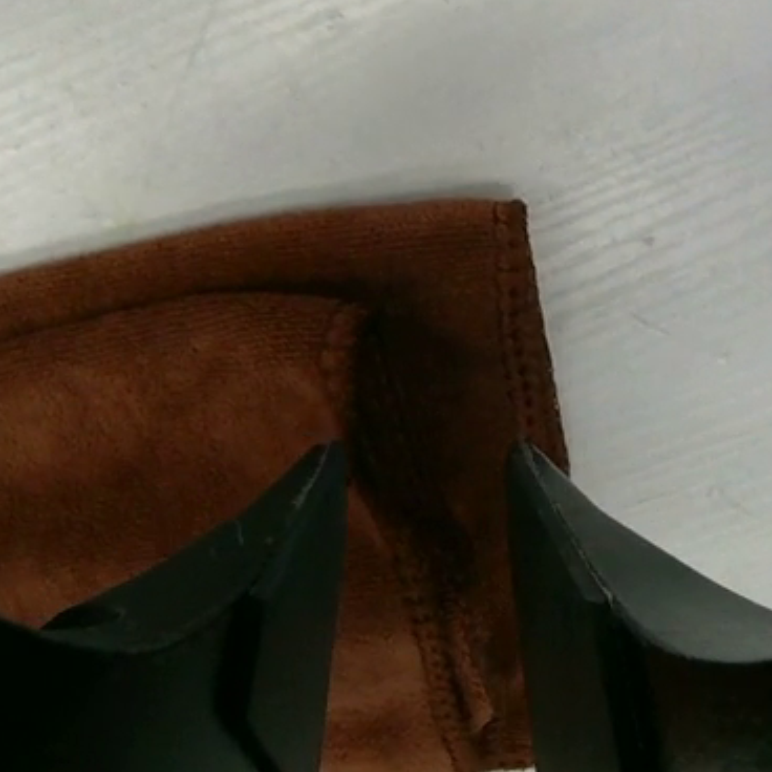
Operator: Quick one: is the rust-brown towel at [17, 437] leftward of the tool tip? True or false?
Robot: True
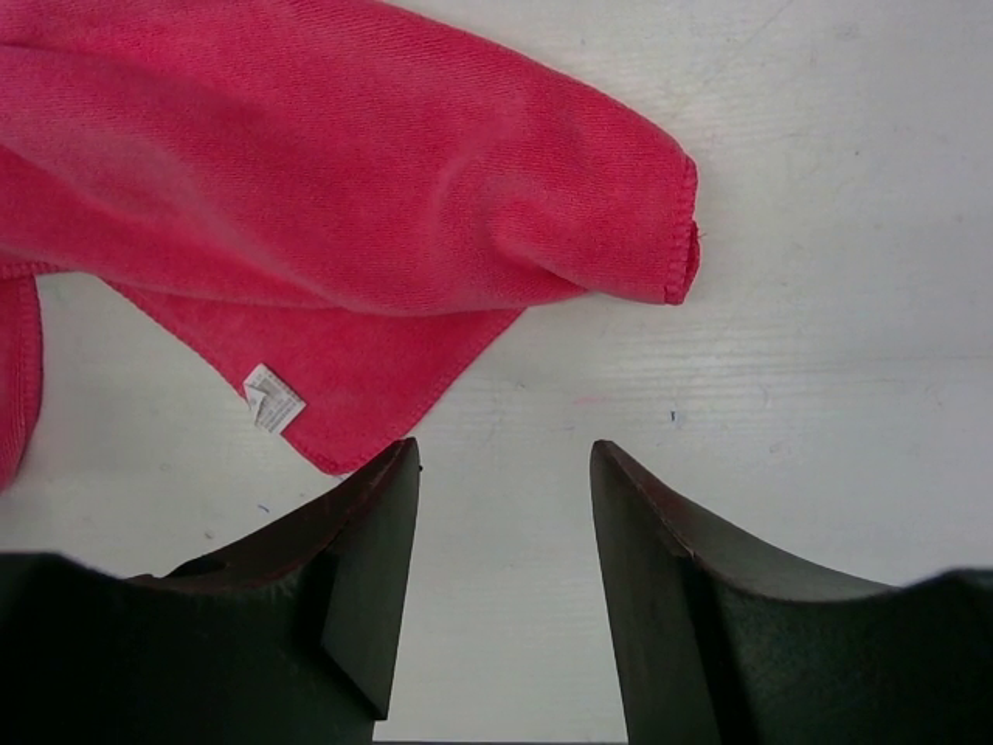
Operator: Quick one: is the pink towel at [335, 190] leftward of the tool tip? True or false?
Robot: True
